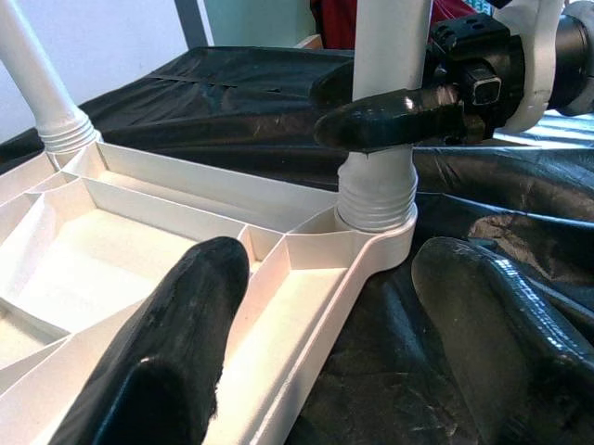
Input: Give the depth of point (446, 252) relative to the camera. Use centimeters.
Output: 8.8 centimeters from the camera.
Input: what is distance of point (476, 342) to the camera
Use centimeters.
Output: Its depth is about 7.4 centimeters.
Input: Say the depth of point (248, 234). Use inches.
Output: The depth is 10.3 inches.
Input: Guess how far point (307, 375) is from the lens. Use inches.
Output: 7.5 inches, roughly.
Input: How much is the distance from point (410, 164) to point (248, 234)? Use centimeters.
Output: Around 11.6 centimeters.
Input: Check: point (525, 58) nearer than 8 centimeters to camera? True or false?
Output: false
